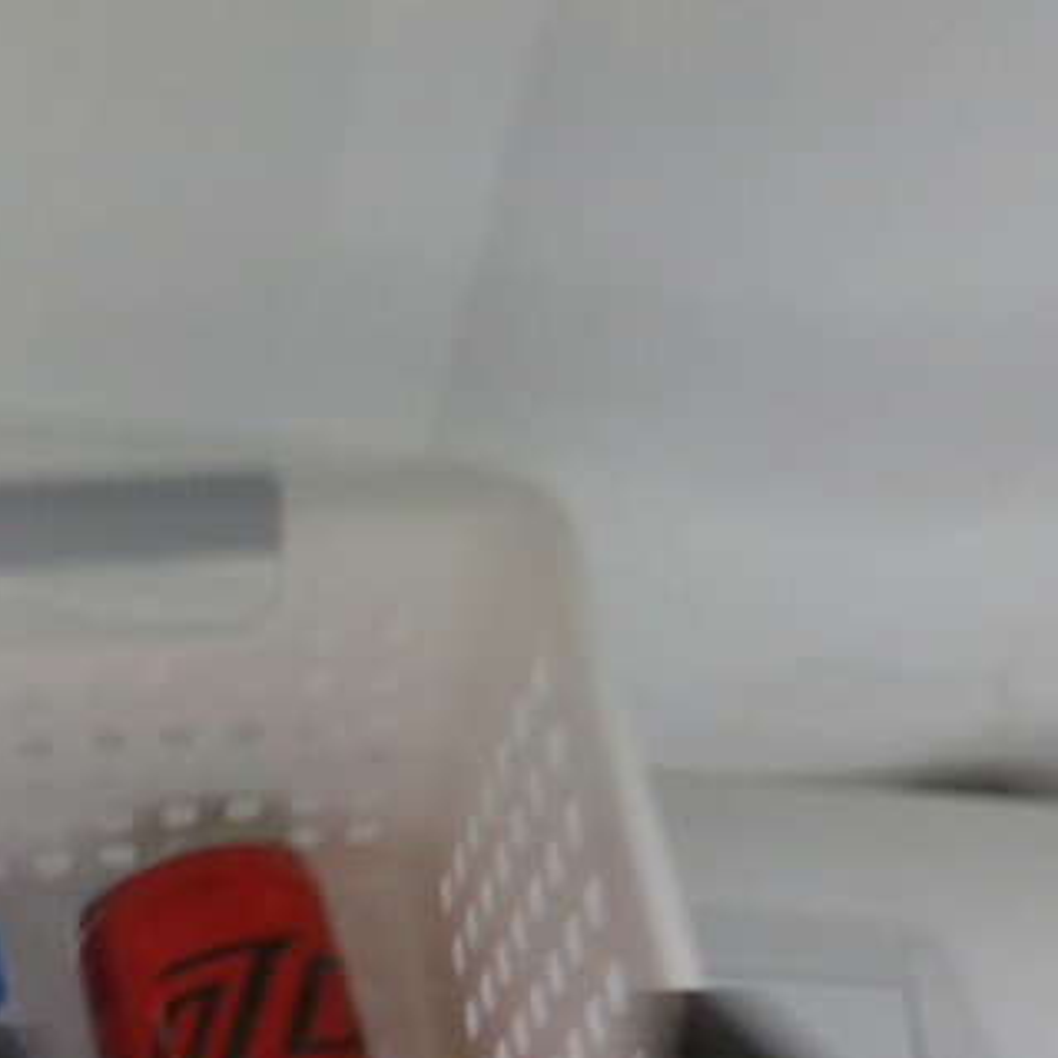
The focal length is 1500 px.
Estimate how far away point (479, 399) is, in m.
0.26
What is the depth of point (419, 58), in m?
0.20
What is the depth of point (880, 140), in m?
0.21
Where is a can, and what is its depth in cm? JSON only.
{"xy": [223, 1003], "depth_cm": 31.3}
